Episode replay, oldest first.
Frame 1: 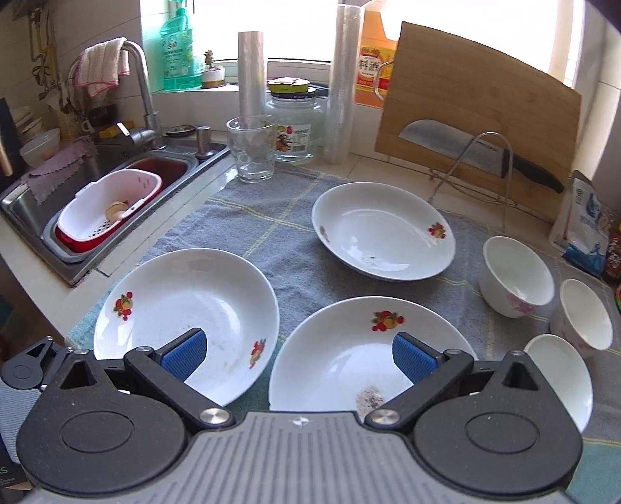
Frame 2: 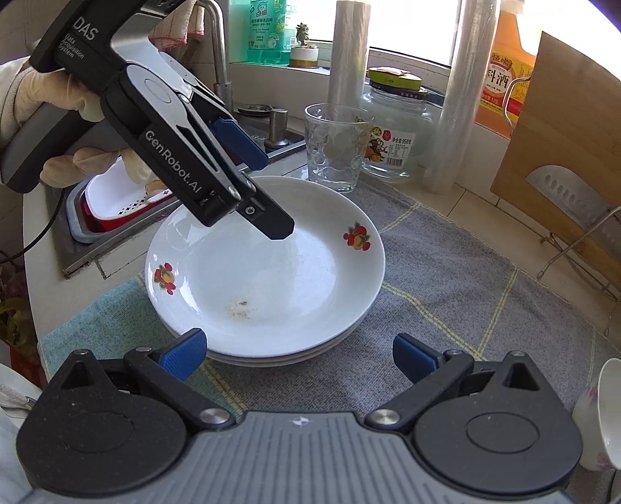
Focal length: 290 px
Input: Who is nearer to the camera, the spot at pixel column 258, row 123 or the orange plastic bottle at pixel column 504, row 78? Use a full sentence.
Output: When the spot at pixel column 258, row 123 and the orange plastic bottle at pixel column 504, row 78 are compared by distance to the camera, the closer is the orange plastic bottle at pixel column 504, row 78.
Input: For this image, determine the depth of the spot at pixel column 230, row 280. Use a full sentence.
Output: The z-distance from the camera to the spot at pixel column 230, row 280 is 22 centimetres.
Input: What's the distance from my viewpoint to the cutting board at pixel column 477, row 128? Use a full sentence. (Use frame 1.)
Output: In camera coordinates, the cutting board at pixel column 477, row 128 has a depth of 36 centimetres.
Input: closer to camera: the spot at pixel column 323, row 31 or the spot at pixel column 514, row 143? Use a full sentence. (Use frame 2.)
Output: In the comparison between the spot at pixel column 323, row 31 and the spot at pixel column 514, row 143, the closer to the camera is the spot at pixel column 514, row 143.
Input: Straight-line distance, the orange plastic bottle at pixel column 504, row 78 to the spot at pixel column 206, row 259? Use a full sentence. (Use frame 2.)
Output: The straight-line distance between the orange plastic bottle at pixel column 504, row 78 and the spot at pixel column 206, row 259 is 44 centimetres.
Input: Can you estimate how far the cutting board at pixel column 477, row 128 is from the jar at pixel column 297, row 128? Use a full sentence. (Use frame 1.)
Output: A string stretched from the jar at pixel column 297, row 128 to the cutting board at pixel column 477, row 128 would measure 30 centimetres.
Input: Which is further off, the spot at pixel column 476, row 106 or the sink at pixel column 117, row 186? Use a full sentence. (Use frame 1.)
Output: Between the sink at pixel column 117, row 186 and the spot at pixel column 476, row 106, the one that lies farther from the camera is the sink at pixel column 117, row 186.
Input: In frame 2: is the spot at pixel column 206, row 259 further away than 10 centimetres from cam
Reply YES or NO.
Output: YES
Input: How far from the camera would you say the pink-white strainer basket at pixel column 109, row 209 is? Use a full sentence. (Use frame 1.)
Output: The pink-white strainer basket at pixel column 109, row 209 sits 49 centimetres from the camera.
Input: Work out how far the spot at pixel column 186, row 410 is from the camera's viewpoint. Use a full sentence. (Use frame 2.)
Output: Looking through the camera, the spot at pixel column 186, row 410 is about 6 centimetres away.
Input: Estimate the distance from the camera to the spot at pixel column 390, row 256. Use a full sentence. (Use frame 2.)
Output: In camera coordinates, the spot at pixel column 390, row 256 has a depth of 28 centimetres.
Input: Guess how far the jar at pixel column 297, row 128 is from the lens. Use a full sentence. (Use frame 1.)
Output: The jar at pixel column 297, row 128 lies at roughly 45 centimetres from the camera.
